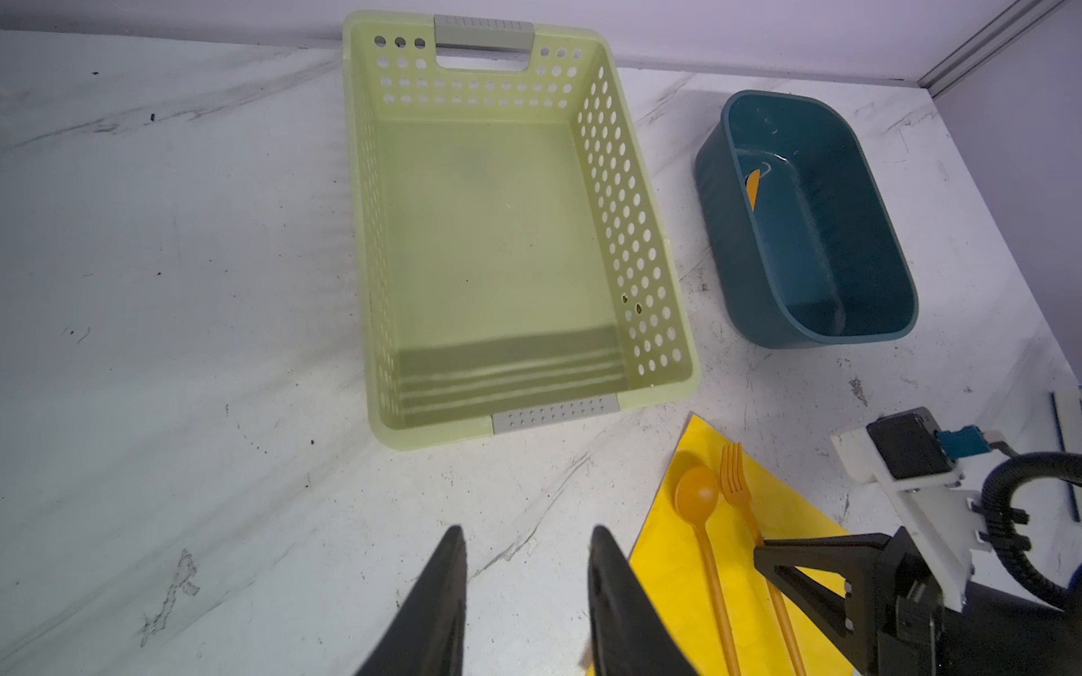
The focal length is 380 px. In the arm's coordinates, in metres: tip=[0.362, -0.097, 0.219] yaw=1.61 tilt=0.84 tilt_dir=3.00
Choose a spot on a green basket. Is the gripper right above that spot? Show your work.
Green basket: pixel (643, 246)
Spot straight below the gripper: (474, 509)
Gap right in the image ~ 0.119 m
Gap up in the image ~ 0.177 m
Image right, in the arm's axes = (cos(yaw), sin(yaw)) = (cos(1.61), sin(1.61)) = (-0.039, 0.999)
Image up, in the arm's axes = (-sin(yaw), cos(yaw)) = (-0.999, -0.039)
Move = gap right * image right + gap up * image up = 0.119 * (-0.039, 0.999) + 0.177 * (-0.999, -0.039) = (-0.181, 0.112) m
New position = tip + move = (0.362, -0.097) + (-0.181, 0.112) = (0.181, 0.015) m
Length of the move = sqrt((-0.181)**2 + 0.112**2) = 0.213 m
Lined up (within 0.02 m)? 0.213 >= 0.02, so no
